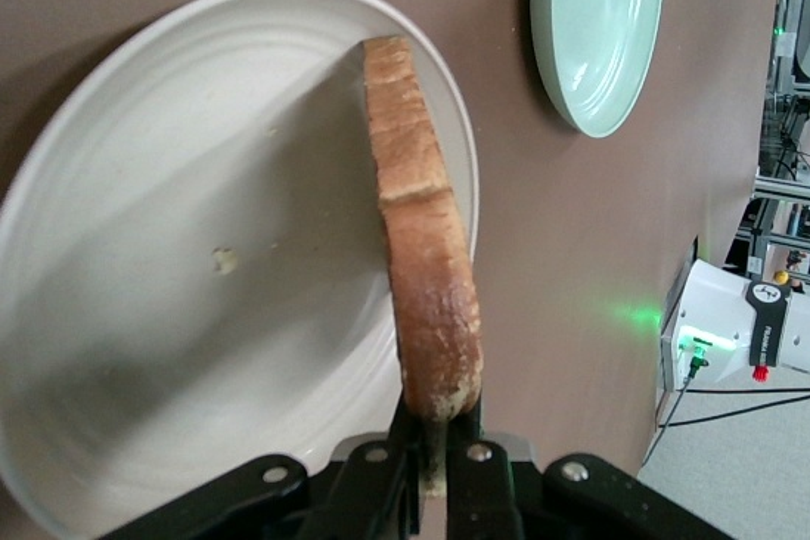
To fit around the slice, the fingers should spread 16 mm.
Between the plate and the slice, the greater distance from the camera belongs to the plate.
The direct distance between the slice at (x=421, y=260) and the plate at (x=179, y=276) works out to 105 mm.
